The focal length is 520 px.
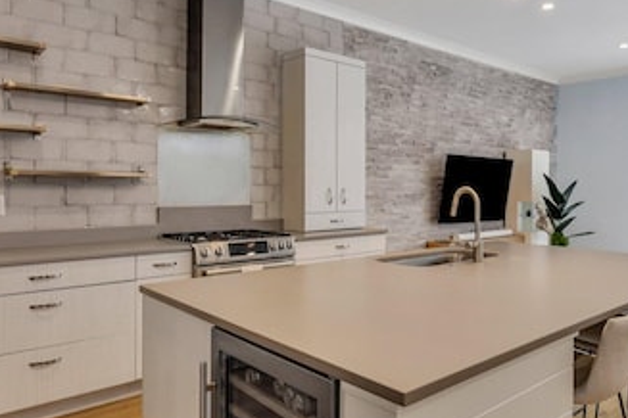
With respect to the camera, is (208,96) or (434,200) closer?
(208,96)

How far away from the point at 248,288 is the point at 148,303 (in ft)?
1.21

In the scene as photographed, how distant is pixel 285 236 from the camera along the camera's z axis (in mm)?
3663

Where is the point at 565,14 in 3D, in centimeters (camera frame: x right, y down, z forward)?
(226, -175, 430)

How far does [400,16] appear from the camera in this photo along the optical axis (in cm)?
460

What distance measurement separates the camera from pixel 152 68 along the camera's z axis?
3.63 m

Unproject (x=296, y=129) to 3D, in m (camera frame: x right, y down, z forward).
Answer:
(-0.11, -0.62, 4.05)

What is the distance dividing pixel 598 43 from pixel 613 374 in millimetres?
4739

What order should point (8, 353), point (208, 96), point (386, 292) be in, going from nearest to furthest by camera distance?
point (386, 292)
point (8, 353)
point (208, 96)

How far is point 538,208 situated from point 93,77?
495 cm

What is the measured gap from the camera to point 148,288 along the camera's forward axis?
1.92m

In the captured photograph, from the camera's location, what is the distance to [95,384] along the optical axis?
3064 mm

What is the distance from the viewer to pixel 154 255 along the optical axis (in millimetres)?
3183

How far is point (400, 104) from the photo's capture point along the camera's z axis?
16.4ft

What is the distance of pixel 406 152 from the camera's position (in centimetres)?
508

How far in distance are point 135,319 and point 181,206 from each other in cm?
91

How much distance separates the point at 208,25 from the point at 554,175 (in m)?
5.47

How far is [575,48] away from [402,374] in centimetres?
561

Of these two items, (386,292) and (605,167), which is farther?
(605,167)

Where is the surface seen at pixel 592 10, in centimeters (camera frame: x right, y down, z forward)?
(244, -174, 416)

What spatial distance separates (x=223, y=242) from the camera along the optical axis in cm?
336

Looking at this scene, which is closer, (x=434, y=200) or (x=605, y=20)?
(x=605, y=20)

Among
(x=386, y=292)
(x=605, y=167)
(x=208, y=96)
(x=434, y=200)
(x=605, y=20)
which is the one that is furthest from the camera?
(x=605, y=167)
